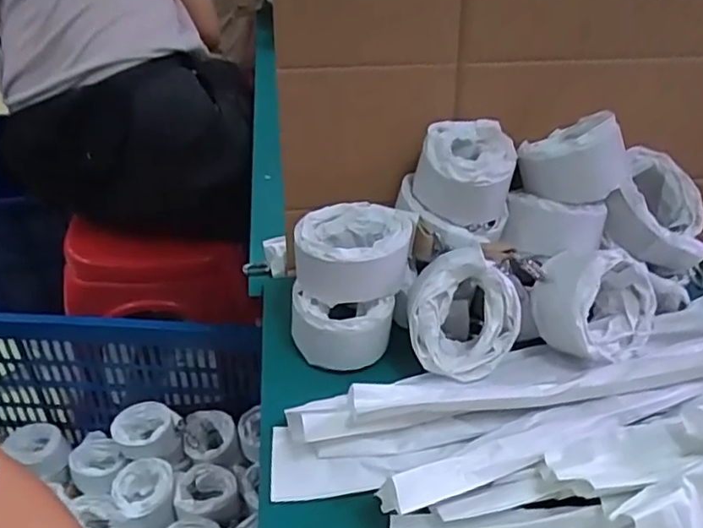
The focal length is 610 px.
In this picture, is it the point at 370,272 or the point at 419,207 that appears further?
the point at 419,207

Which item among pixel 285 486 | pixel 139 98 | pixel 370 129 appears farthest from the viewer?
pixel 139 98

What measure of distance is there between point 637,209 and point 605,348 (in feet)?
0.439

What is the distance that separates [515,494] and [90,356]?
871 millimetres

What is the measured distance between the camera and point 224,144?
1025 millimetres

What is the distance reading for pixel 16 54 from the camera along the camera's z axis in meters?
1.002

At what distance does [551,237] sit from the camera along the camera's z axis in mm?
538

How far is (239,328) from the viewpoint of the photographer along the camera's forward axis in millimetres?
985

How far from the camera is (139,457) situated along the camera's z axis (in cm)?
105.3

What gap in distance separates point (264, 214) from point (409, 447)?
0.484 metres

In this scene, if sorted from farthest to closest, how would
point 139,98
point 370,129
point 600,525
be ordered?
point 139,98
point 370,129
point 600,525

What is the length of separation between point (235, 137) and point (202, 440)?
53.4 cm

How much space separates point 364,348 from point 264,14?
1.048m

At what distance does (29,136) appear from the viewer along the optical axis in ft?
3.512

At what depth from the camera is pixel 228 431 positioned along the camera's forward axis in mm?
1071

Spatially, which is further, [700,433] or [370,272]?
[370,272]

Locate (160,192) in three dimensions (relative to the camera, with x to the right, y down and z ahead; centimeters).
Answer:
(-35.3, -13.3, 111.9)

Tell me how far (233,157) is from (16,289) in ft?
2.747

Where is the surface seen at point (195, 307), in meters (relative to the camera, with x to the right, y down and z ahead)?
(-0.275, 0.077, 1.072)

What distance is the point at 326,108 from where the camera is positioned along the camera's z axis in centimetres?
63.8

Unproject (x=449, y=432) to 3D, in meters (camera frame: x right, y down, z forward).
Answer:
(0.071, 0.123, 0.444)

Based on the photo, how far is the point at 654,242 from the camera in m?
0.548

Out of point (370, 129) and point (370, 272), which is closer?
point (370, 272)
